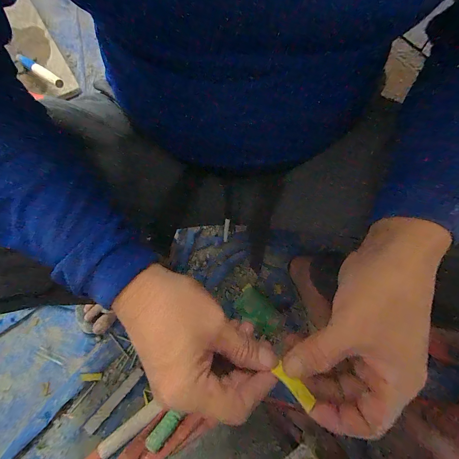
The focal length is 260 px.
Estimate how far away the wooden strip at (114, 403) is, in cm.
54.8
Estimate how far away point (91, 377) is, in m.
0.559
